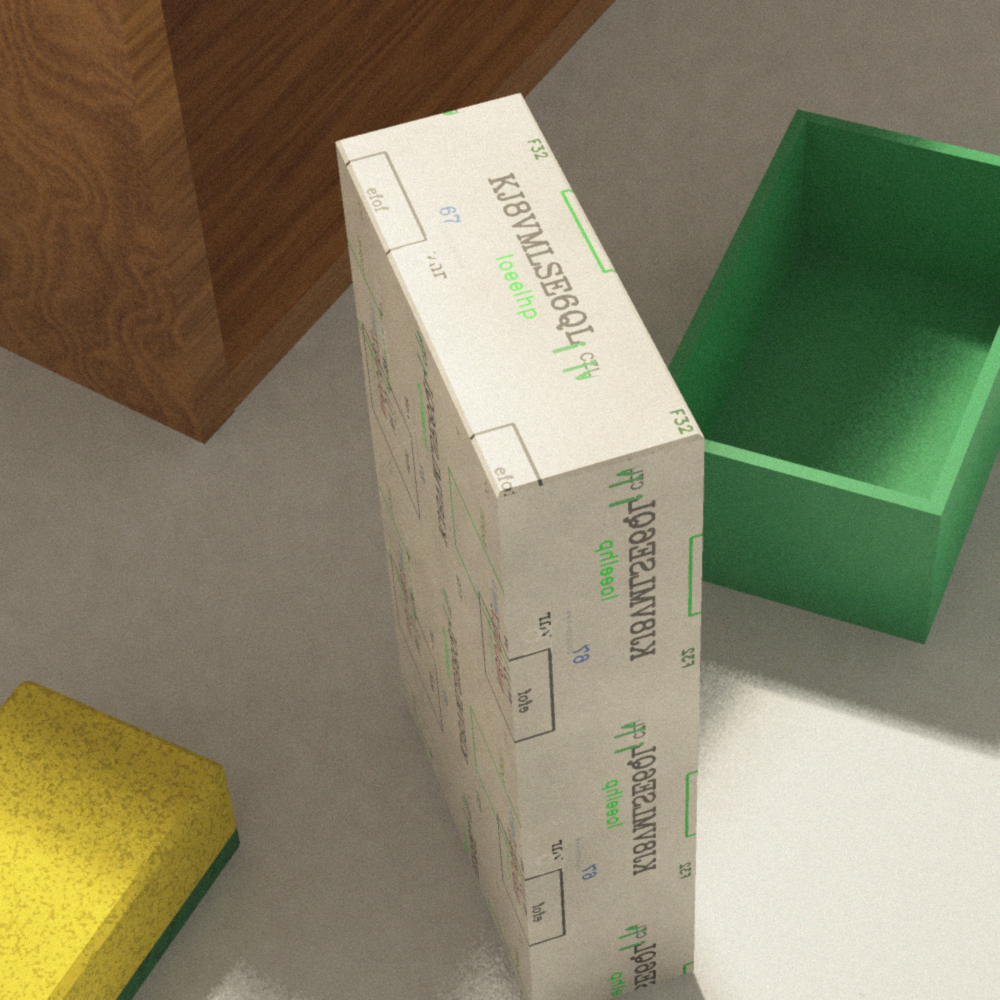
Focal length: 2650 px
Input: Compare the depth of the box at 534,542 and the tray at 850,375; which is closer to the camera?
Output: The box is the nearer one.
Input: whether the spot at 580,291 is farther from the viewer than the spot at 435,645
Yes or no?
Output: no
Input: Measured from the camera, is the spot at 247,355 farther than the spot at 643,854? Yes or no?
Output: yes
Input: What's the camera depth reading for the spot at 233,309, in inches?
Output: Close to 27.8 inches.
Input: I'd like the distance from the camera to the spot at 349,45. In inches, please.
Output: Roughly 30.5 inches.
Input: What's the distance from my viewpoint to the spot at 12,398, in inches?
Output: The spot at 12,398 sits about 27.9 inches away.
